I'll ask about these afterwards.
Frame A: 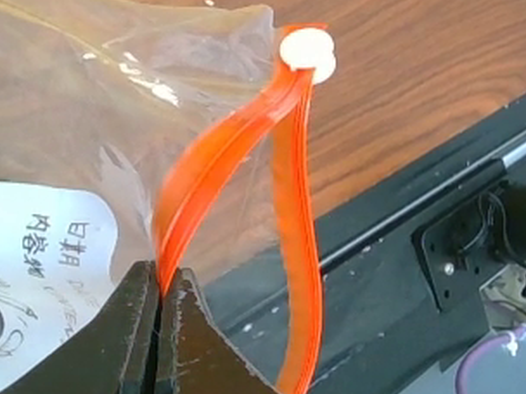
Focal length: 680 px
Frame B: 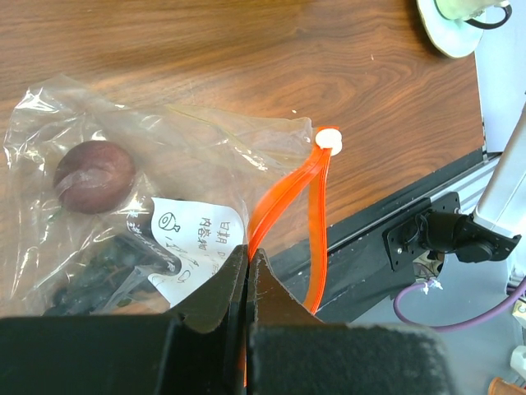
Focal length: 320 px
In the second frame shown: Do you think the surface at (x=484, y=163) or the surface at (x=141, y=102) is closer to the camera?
the surface at (x=141, y=102)

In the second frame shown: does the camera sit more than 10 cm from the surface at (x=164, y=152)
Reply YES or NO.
YES

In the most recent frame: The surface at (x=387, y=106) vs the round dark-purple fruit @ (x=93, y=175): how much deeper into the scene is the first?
22.8 cm

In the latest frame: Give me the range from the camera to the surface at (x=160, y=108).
31.6 cm

